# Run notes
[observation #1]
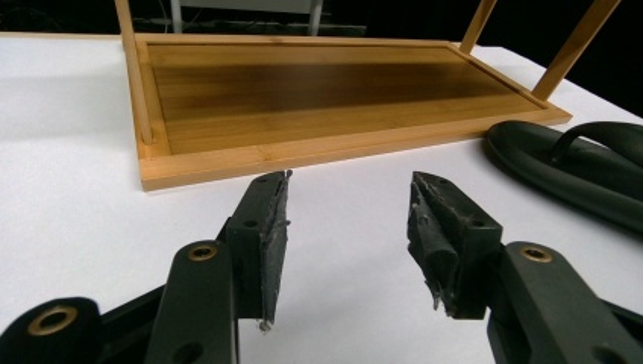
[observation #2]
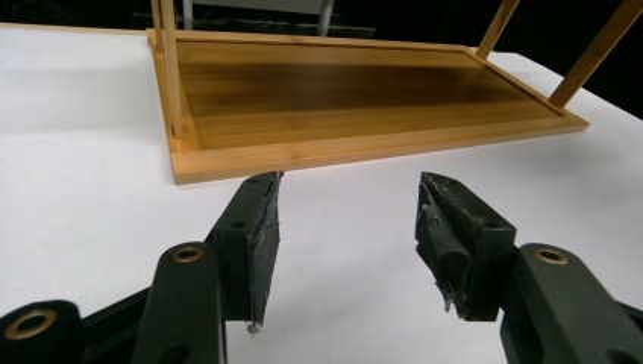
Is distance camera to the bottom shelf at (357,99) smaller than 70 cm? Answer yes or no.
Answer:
Yes
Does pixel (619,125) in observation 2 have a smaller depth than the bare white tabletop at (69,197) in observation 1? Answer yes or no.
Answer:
No
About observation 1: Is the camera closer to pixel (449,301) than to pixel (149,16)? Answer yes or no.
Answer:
Yes
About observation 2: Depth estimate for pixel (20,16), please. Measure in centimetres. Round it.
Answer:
About 137 cm
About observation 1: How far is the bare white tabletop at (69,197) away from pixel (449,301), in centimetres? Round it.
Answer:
About 21 cm
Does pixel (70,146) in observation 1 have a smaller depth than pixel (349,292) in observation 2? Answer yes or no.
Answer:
No
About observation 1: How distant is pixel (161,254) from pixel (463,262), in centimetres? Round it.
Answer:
About 16 cm
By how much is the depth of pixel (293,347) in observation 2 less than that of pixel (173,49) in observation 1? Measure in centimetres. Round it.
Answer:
19 cm
